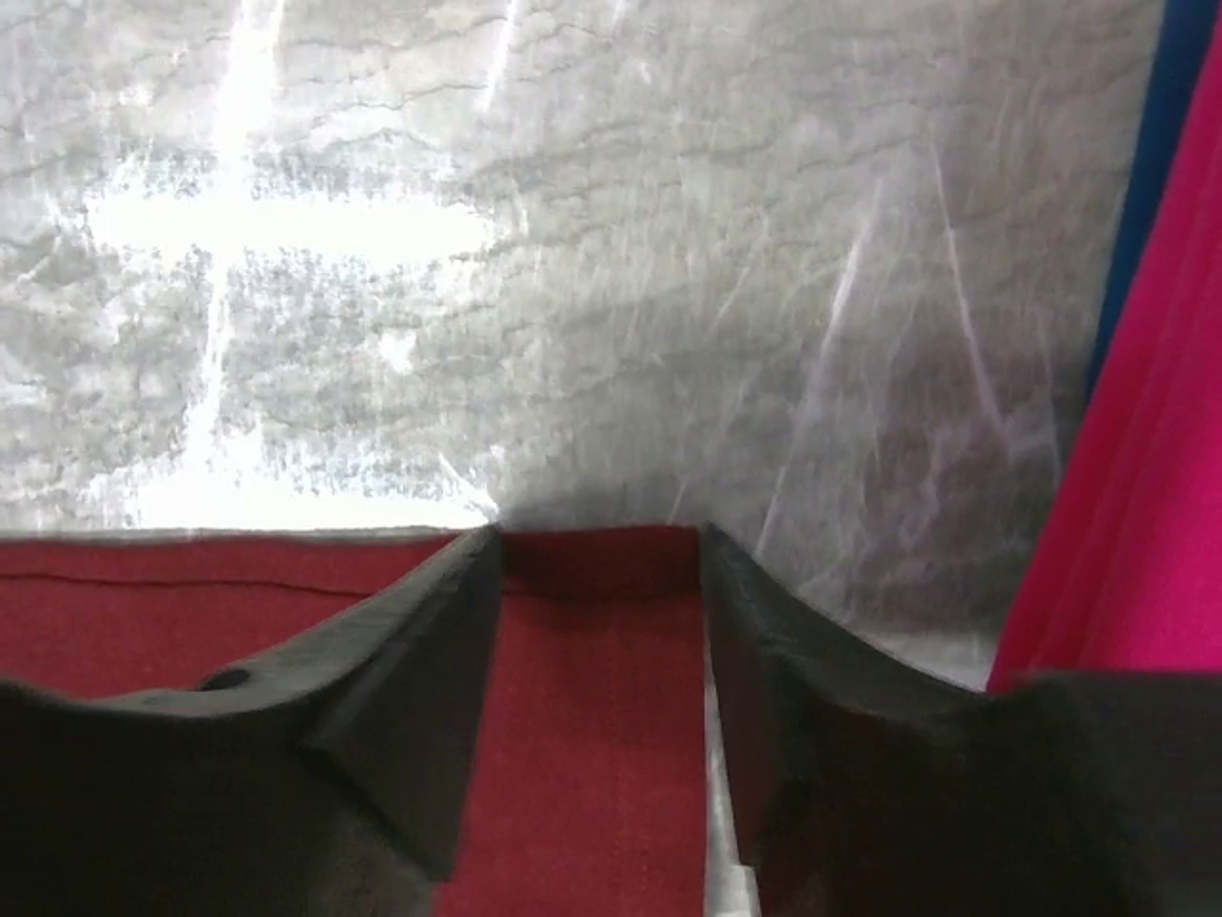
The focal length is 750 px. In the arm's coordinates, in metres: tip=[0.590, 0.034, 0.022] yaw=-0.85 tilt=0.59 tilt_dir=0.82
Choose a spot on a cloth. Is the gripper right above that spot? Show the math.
Cloth: pixel (1121, 587)
Going straight down, the gripper lands at: (601, 541)
Error right in the picture ≈ 0.071 m
Error up in the picture ≈ 0.017 m (as if seen from straight overhead; perspective puts the point's pixel below the landing spot)
Picture right, in the arm's axes = (cos(yaw), sin(yaw)) = (cos(-0.85), sin(-0.85)) = (0.660, -0.751)
Picture up, in the arm's axes = (-sin(yaw), cos(yaw)) = (0.751, 0.660)
Move = error right * picture right + error up * picture up = 0.071 * (0.660, -0.751) + 0.017 * (0.751, 0.660) = (0.060, -0.042) m
New position = tip + move = (0.590, 0.034) + (0.060, -0.042) = (0.650, -0.008) m
Length of the move = sqrt(0.060^2 + (-0.042)^2) = 0.073 m
Lined up (within 0.02 m)? 0.073 >= 0.02, so no
